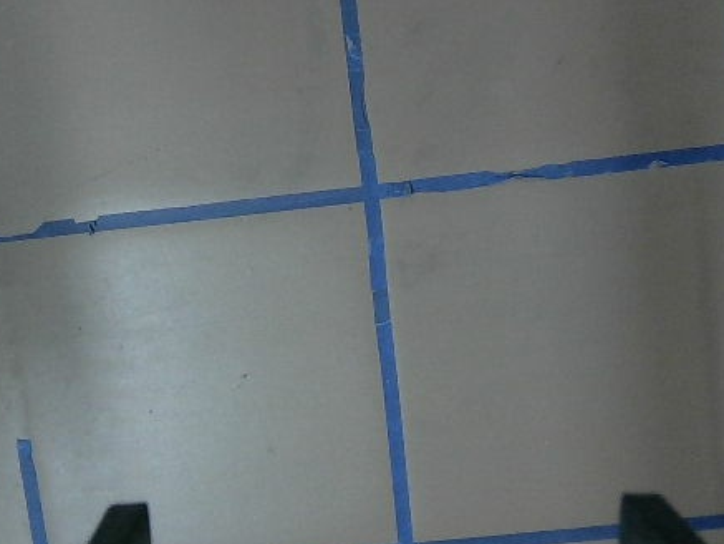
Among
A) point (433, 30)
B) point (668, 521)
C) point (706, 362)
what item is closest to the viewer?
point (668, 521)

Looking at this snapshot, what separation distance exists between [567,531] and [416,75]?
31.3 centimetres

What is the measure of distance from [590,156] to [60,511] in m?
0.419

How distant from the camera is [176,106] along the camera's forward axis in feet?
1.564

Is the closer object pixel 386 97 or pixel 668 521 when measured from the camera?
pixel 668 521

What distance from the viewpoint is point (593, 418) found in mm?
512

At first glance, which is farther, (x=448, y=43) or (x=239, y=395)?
(x=239, y=395)

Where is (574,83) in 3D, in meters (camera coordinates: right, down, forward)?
(0.130, -0.116, 0.477)

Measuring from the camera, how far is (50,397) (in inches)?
19.92

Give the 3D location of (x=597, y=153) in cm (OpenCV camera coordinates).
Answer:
(14.6, -7.4, 48.4)

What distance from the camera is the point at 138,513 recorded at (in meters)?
0.141

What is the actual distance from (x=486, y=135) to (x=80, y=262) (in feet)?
0.892

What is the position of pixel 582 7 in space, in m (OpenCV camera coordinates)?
(0.134, -0.161, 0.470)

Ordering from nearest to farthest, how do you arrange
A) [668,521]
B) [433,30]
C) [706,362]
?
1. [668,521]
2. [433,30]
3. [706,362]

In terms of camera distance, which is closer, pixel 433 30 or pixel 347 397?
pixel 433 30

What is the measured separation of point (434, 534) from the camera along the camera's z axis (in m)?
0.524

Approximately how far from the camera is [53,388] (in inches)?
19.89

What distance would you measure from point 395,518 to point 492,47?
1.020 ft

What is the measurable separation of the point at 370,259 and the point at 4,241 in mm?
238

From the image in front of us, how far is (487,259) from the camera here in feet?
1.621

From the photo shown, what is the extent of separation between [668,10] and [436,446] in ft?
1.013

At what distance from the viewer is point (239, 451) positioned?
1.684ft

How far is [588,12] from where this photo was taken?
470mm
